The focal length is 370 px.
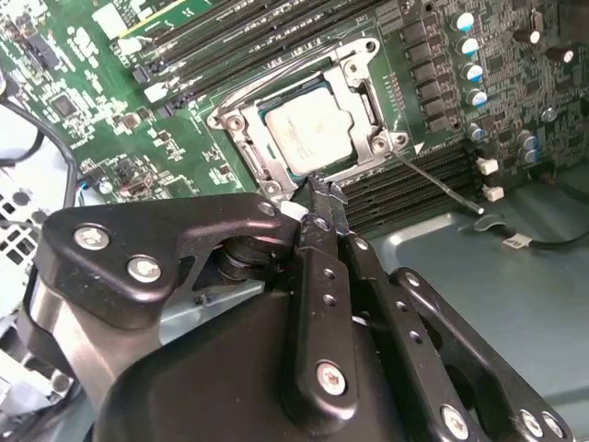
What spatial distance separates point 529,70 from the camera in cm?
19.4

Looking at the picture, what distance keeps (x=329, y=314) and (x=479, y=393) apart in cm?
4.6

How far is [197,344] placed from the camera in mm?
64

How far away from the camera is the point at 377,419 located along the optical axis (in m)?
0.066

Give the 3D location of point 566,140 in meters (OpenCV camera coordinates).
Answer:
(0.163, -0.047, 0.215)

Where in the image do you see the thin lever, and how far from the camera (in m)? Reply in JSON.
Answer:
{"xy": [440, 184], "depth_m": 0.228}

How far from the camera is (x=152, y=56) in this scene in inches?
7.35

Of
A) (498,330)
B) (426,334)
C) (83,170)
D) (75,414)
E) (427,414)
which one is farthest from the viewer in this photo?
(75,414)

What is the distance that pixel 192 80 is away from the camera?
196 millimetres

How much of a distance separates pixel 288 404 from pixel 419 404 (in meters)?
0.025

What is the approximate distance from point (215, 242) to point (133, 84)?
14.8 centimetres

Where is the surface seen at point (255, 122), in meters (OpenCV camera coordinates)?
(-0.021, -0.054, 0.204)

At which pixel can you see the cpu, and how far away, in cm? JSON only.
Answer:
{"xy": [311, 125], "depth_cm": 20.4}

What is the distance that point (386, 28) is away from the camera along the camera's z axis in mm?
183

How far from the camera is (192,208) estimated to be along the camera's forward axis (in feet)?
0.308

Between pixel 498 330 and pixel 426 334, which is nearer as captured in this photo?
pixel 426 334

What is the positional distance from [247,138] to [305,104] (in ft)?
0.130

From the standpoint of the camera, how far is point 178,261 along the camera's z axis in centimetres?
7.6
